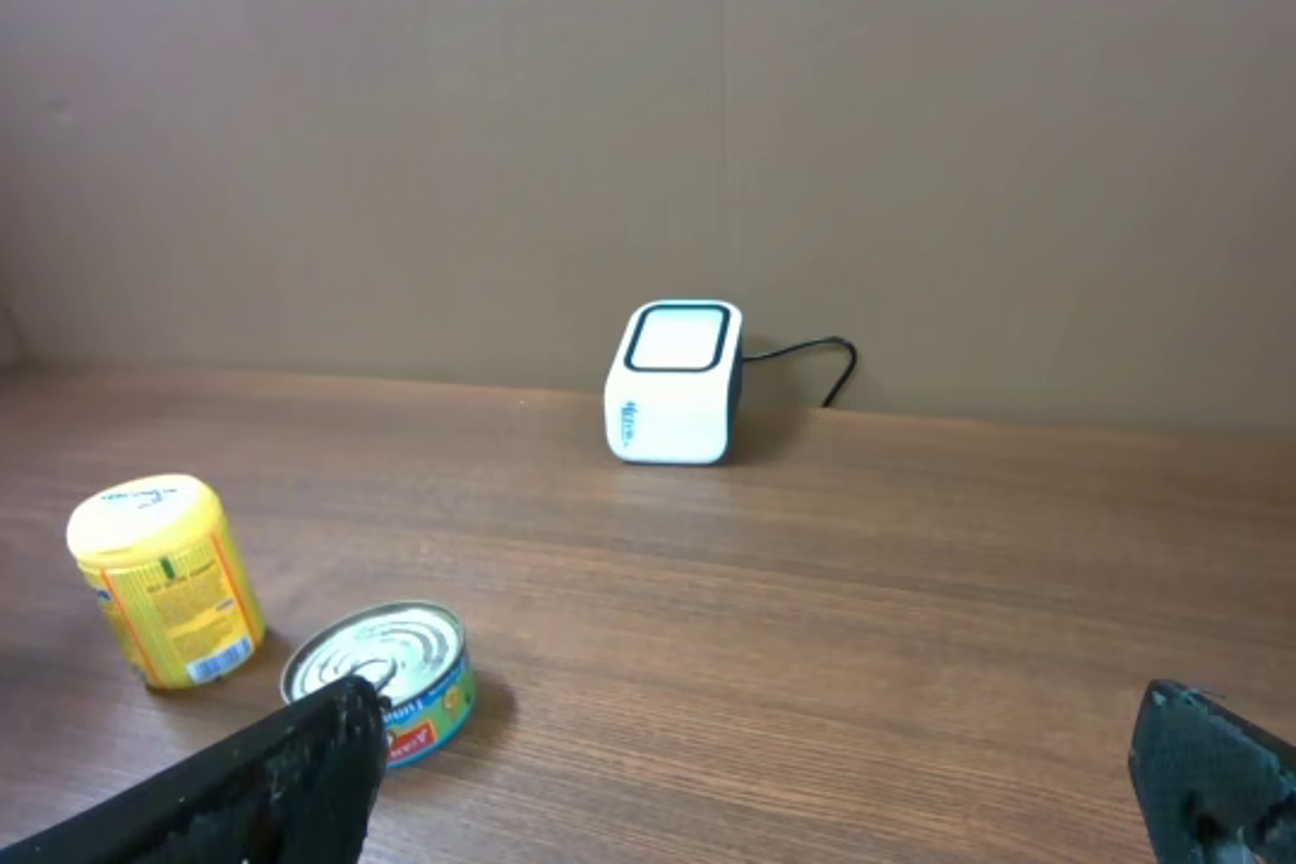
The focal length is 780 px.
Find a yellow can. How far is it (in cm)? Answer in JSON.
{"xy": [150, 538], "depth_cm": 33.6}
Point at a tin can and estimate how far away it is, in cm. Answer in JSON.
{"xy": [394, 646], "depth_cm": 34.0}
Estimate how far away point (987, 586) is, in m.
0.418
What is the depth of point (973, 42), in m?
0.525
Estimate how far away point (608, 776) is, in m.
0.312
